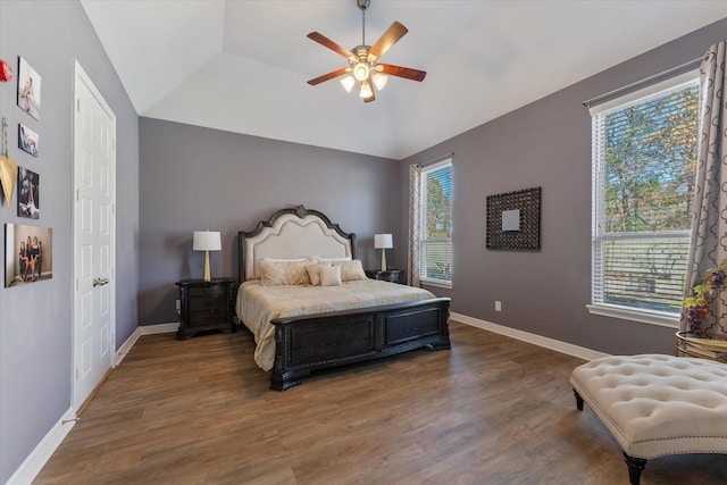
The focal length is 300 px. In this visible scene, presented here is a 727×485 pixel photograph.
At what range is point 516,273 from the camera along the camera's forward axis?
3926mm

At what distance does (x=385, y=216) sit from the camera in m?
6.00

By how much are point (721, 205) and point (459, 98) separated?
3.00 m

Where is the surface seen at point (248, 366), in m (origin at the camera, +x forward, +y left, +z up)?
(3.00, 1.15, -1.24)

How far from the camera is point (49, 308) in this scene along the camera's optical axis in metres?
1.74

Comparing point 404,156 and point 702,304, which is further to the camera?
point 404,156

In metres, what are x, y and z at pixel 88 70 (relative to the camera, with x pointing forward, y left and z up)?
(2.30, 2.11, 1.31)

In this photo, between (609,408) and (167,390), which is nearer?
(609,408)

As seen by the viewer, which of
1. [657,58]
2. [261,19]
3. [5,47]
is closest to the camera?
[5,47]

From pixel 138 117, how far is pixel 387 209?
13.6 feet

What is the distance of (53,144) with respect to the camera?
5.99 feet

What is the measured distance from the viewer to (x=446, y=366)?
9.86ft

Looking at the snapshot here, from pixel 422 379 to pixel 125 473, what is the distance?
2.11 metres

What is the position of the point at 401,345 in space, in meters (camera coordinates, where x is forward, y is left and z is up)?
(3.19, -0.40, -1.10)

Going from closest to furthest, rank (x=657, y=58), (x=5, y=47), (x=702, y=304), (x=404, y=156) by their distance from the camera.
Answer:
(x=5, y=47) → (x=702, y=304) → (x=657, y=58) → (x=404, y=156)

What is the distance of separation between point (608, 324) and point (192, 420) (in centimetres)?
378

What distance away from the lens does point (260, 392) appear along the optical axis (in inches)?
97.2

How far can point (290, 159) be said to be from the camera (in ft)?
16.5

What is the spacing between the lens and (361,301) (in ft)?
10.1

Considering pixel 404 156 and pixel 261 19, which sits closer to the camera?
pixel 261 19

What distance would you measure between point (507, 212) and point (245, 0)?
384 cm

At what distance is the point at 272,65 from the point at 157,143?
191cm

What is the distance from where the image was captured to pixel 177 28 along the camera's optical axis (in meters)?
2.96
